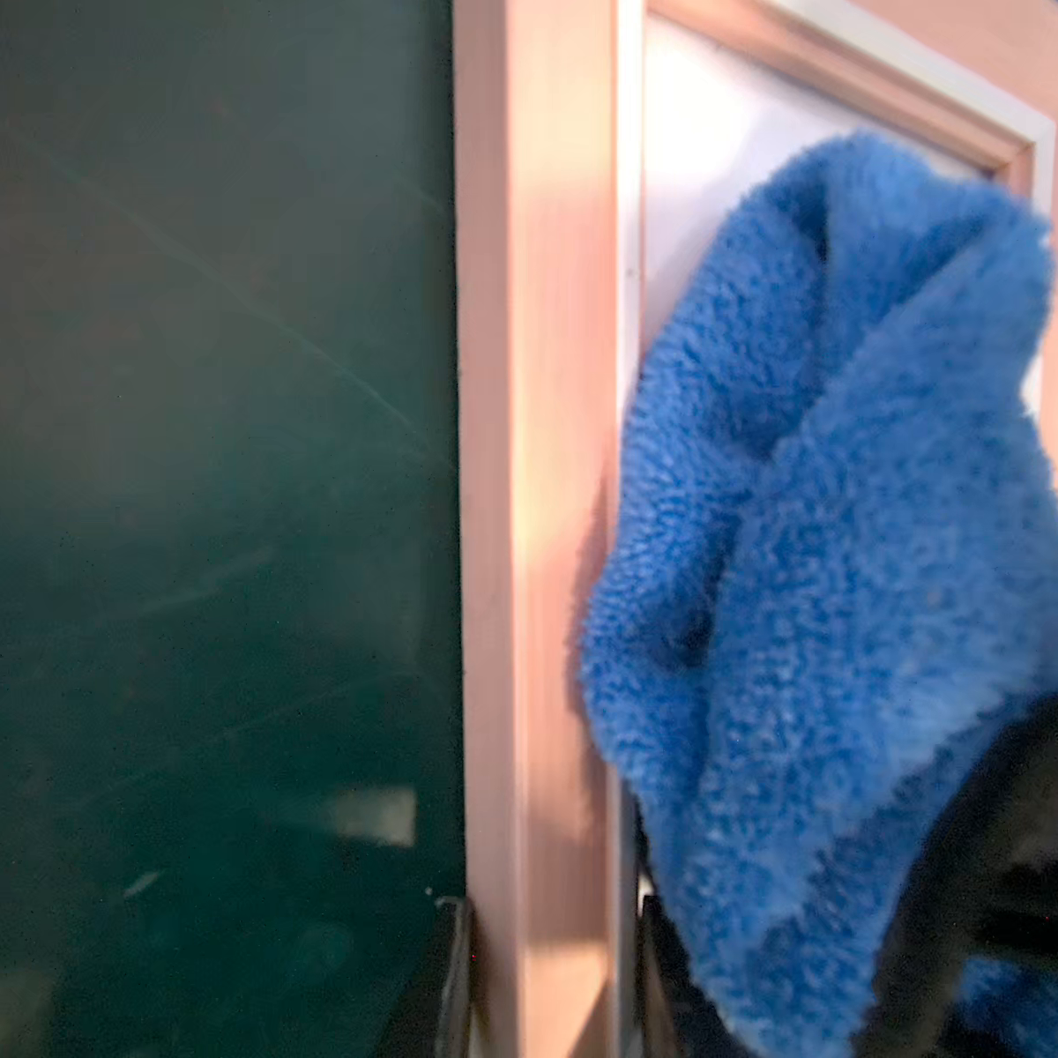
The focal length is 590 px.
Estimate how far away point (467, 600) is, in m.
0.086
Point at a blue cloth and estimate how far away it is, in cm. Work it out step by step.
Pixel: (810, 721)
Opposite edges: (654, 873), (1036, 218)
Apparent size = √((1036 - 654)² + (873 - 218)²) = 758 px
Actual size ≈ 8.6 cm
Depth = focal length · actual size / apparent size = 590 · 8.6 / 758 = 6.7 cm
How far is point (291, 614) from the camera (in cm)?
8.3
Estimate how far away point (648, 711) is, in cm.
7.5
